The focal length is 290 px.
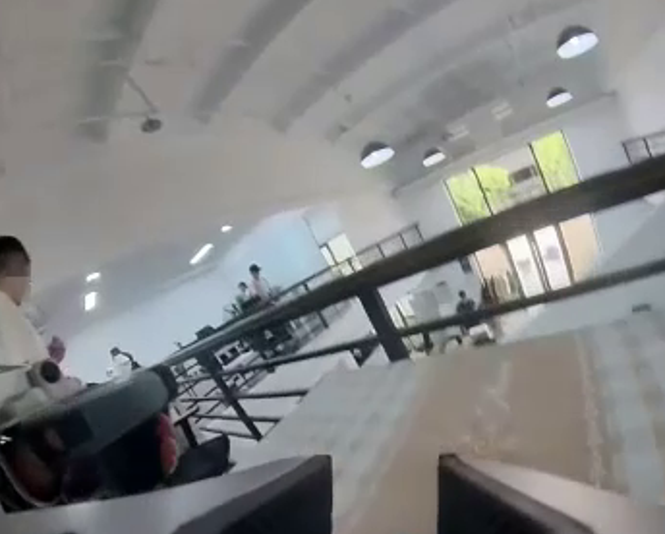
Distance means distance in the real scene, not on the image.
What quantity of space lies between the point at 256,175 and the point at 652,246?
15.882ft

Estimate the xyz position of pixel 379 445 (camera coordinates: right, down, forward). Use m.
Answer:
(0.079, 0.325, 0.466)

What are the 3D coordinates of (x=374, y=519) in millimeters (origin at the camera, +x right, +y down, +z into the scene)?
(46, 347, 312)

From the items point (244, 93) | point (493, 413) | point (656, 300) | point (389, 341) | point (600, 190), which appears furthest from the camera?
point (244, 93)

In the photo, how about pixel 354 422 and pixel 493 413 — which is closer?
pixel 493 413

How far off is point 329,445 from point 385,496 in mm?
218

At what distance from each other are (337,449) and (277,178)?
15.905 ft

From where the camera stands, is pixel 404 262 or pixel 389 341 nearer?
pixel 404 262

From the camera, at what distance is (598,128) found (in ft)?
15.068

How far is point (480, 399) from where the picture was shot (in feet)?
1.455

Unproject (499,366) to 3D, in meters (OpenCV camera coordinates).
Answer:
(0.336, 0.196, 0.505)

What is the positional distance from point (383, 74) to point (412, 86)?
2.620 feet

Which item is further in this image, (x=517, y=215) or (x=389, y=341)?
(x=389, y=341)

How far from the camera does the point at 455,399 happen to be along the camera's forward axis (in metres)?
0.484

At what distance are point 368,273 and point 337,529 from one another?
0.670 m

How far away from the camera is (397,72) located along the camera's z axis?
14.471 ft

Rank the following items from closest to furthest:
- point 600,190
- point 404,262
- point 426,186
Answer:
point 600,190 → point 404,262 → point 426,186

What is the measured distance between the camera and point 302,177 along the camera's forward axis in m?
5.317

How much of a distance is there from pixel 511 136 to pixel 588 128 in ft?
5.736

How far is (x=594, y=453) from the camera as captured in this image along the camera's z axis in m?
0.219

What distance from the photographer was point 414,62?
13.983 ft

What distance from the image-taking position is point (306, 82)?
13.377 ft

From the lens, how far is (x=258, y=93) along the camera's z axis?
3.939 m
